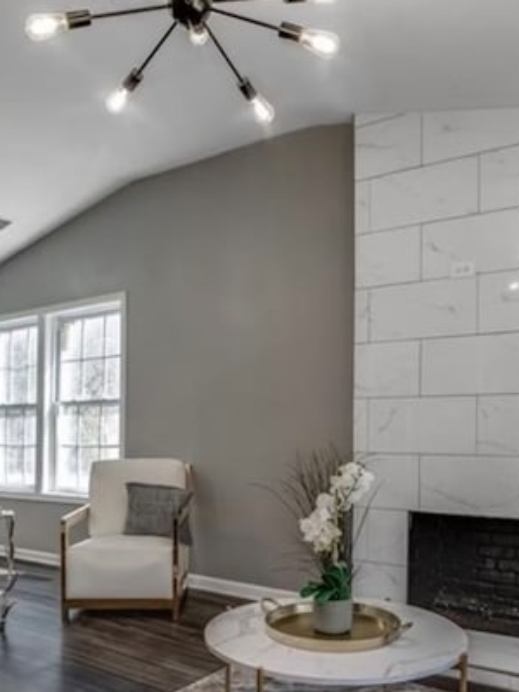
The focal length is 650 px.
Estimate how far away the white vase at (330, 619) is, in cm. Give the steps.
Opposite edges: (313, 617), (353, 617)
True size ≈ 14.5 cm
Apparent size = 353 - 313 = 40 px
Distance from the camera = focal length × true size / apparent size = 650 × 14.5 / 40 = 235.6 cm
